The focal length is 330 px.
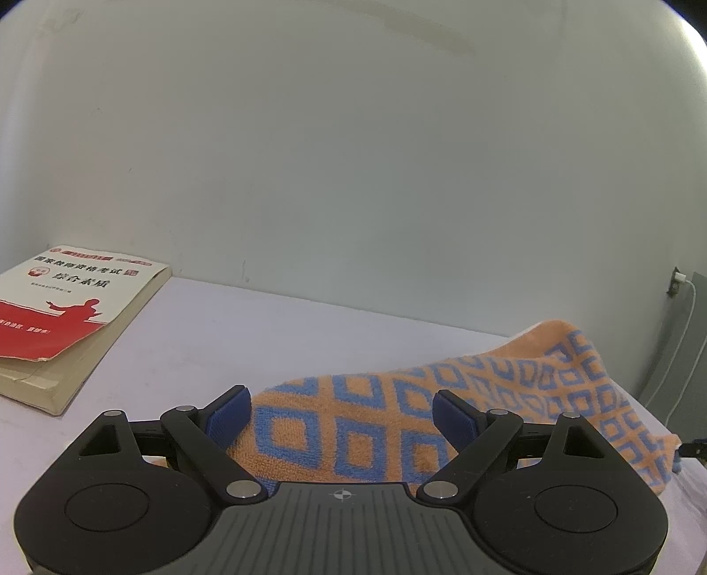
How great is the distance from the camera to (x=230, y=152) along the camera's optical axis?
296 mm

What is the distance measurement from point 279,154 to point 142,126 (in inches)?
6.64

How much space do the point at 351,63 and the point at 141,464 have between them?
1.191ft

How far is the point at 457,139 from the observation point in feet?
1.00

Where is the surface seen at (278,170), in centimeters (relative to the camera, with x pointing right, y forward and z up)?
(-6.7, 31.0, 15.8)

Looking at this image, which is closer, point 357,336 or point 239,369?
point 239,369

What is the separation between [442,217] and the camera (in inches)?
13.63

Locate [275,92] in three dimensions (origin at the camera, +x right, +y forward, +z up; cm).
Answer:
(-6.8, 27.0, 23.6)

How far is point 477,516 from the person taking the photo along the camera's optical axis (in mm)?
52

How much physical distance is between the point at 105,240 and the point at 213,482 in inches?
15.74

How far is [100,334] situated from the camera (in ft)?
0.63

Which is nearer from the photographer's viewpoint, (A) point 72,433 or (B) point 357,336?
(A) point 72,433

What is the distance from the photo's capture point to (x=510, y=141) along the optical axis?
0.31 m

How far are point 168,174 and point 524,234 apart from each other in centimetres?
42.6

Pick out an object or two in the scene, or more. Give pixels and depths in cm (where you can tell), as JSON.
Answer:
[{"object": "plain off-white wall", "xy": [354, 155], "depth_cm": 30.9}, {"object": "thick paperback book", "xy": [66, 318], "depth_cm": 18.0}, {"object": "towel", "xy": [368, 420]}]

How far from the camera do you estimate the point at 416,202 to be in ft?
1.10

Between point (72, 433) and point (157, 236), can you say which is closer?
point (72, 433)

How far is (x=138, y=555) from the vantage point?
37 mm
